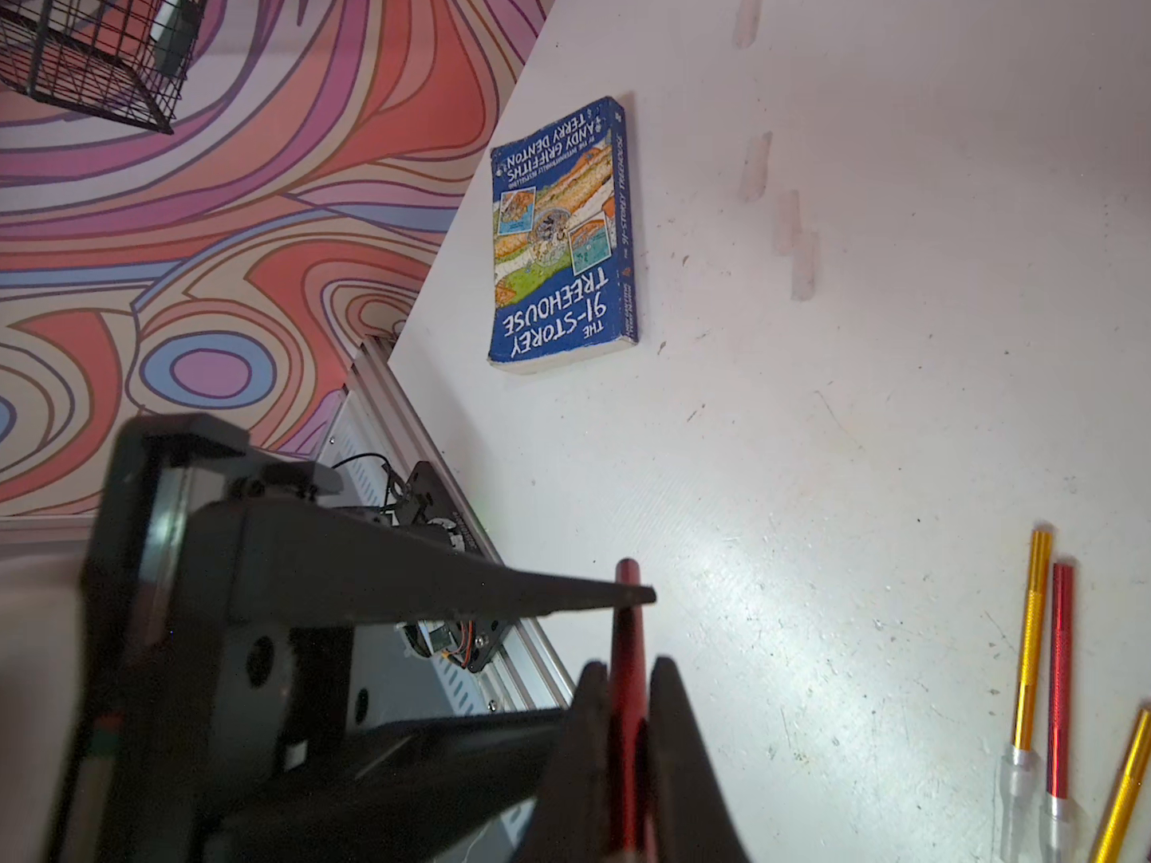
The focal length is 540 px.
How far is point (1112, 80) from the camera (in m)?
0.270
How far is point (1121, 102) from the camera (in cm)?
26.6
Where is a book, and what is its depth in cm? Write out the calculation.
Position in the image: (562, 239)
Endpoints: (550, 124), (564, 362)
Span in pixels = sqrt((564 - 550)**2 + (362 - 124)**2) = 238 px
Physical span ~ 20.4 cm
Depth = focal length * physical span / span in pixels = 540 * 20.4 / 238 = 46.3 cm
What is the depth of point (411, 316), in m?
0.627
